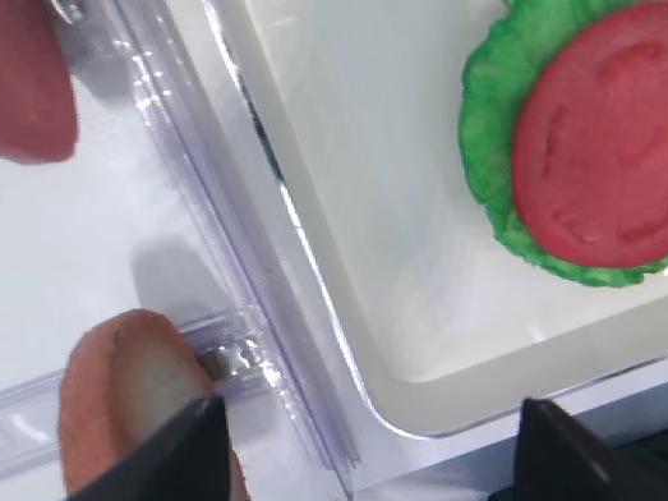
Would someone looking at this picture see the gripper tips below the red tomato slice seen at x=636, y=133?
Yes
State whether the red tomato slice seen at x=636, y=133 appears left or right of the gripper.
Right
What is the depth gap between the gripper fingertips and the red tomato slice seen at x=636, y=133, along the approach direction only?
94 mm
